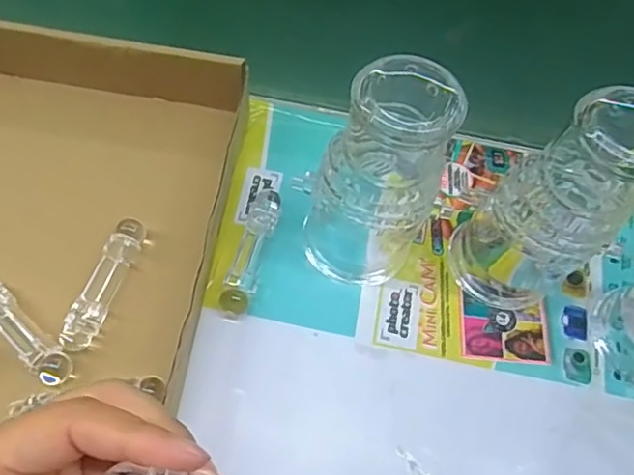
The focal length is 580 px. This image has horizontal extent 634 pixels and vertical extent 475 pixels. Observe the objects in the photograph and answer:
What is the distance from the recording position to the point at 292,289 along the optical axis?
0.417m

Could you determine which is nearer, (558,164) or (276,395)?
(558,164)

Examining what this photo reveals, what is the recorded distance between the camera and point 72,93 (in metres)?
0.454

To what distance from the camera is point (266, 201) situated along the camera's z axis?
42.6cm

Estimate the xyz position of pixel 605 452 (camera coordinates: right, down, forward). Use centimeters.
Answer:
(18.8, 14.0, 38.8)

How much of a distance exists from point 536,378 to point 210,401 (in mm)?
223

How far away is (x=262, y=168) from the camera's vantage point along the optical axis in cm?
45.6

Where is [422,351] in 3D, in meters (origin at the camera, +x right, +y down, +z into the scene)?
(0.073, 0.080, 0.408)

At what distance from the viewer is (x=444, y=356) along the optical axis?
40.7cm

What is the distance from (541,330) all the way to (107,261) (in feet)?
1.010

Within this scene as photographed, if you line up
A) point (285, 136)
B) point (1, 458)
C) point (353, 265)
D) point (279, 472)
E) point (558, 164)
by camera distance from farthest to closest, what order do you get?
point (285, 136) → point (353, 265) → point (279, 472) → point (558, 164) → point (1, 458)

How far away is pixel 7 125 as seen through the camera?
0.436m

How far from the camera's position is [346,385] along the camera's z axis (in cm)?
39.4

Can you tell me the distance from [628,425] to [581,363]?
47mm

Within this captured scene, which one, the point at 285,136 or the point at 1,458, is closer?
the point at 1,458

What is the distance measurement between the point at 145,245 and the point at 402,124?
20.9 centimetres

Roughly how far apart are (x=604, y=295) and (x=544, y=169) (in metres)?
0.162

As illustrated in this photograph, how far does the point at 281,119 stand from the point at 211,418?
24.0cm

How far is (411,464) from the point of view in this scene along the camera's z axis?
37.6cm

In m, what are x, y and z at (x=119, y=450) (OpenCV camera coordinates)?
(-0.061, 0.066, 0.178)

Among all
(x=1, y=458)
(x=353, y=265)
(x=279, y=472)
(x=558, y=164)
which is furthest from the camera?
(x=353, y=265)

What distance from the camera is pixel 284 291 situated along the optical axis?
0.416 metres
